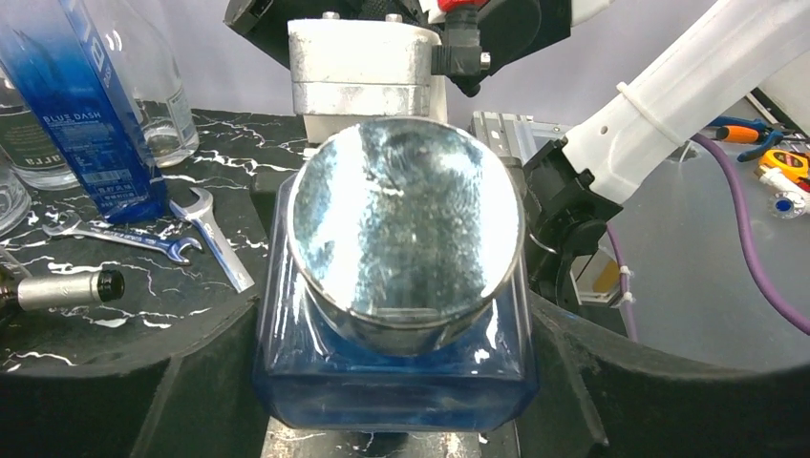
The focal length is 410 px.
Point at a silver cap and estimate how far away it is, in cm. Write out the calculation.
Position in the image: (406, 223)
Endpoints: (308, 279), (510, 180)
Size in the image = √((510 - 308)² + (279 - 180)²) = 225 px
Actual size ≈ 3.6 cm
Distance = focal length × actual size / size in the image = 410 × 3.6 / 225 = 6.6 cm
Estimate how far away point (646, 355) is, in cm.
7.7
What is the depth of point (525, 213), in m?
0.403
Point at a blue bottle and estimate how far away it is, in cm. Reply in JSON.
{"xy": [431, 304], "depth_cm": 6.1}
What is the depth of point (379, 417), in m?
0.097
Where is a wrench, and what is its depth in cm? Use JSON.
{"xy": [198, 214], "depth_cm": 46.4}
